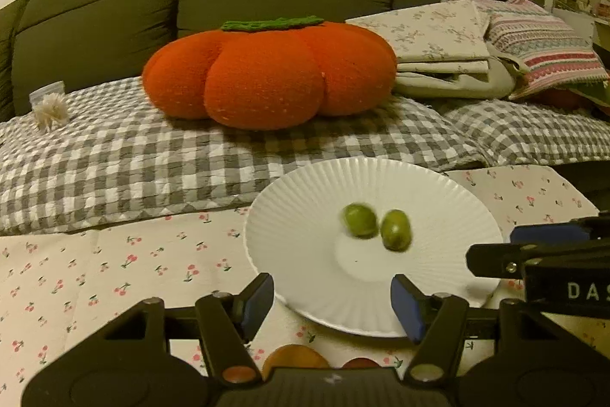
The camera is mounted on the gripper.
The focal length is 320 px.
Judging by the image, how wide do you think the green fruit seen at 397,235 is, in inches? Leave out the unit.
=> 1.1
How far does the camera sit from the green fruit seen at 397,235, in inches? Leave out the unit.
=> 10.6
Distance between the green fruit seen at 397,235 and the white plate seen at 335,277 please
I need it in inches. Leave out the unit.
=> 2.6
